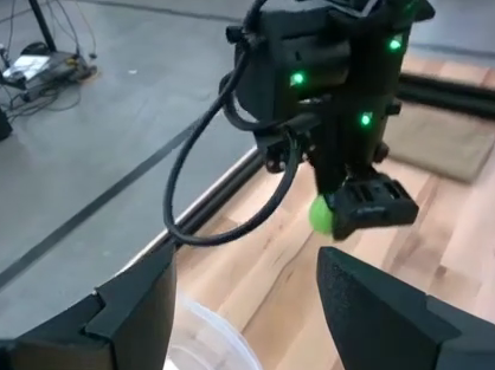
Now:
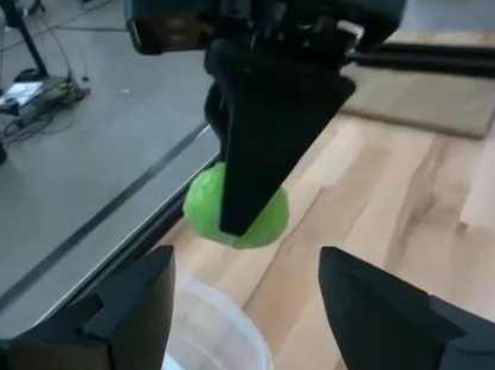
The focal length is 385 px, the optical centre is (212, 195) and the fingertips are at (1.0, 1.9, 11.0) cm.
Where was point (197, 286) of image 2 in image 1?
[199, 309]
